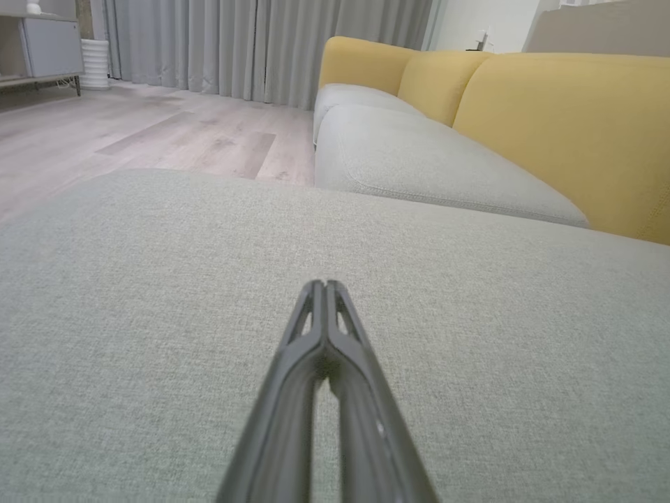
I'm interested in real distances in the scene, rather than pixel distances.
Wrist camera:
range point [565, 19] to point [83, 269] = 75 inches
deeper of point [85, 259] and point [87, 133] = Point [87, 133]
depth order point [38, 479] vs point [518, 156] - farther = Point [518, 156]
depth reading for point [211, 248] = 11 inches
point [565, 19] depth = 56 inches
distance from camera to point [83, 269] = 9 inches
